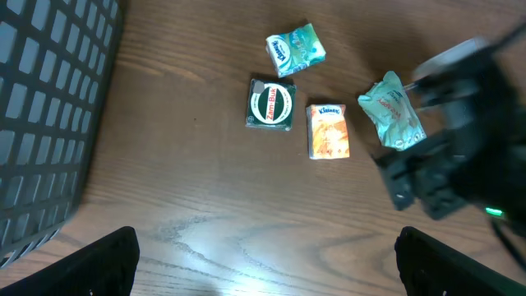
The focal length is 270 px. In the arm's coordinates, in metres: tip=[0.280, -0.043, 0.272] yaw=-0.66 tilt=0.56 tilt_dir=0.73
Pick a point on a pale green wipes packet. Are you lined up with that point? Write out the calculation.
Pale green wipes packet: pixel (384, 103)
Where the gripper would land: (241, 191)
Error right in the image ≈ 0.194 m
Error up in the image ≈ 0.125 m
Image right, in the arm's axes = (cos(yaw), sin(yaw)) = (cos(-0.66), sin(-0.66)) = (0.790, -0.613)
Image up, in the arm's axes = (-sin(yaw), cos(yaw)) = (0.613, 0.790)
Move = error right * image right + error up * image up = 0.194 * (0.790, -0.613) + 0.125 * (0.613, 0.790) = (0.230, -0.020) m
New position = tip + move = (0.280, -0.043) + (0.230, -0.020) = (0.510, -0.063) m
Distance to move = sqrt(0.230^2 + (-0.020)^2) = 0.231 m
Lined up (within 0.02 m)? 0.231 >= 0.02, so no
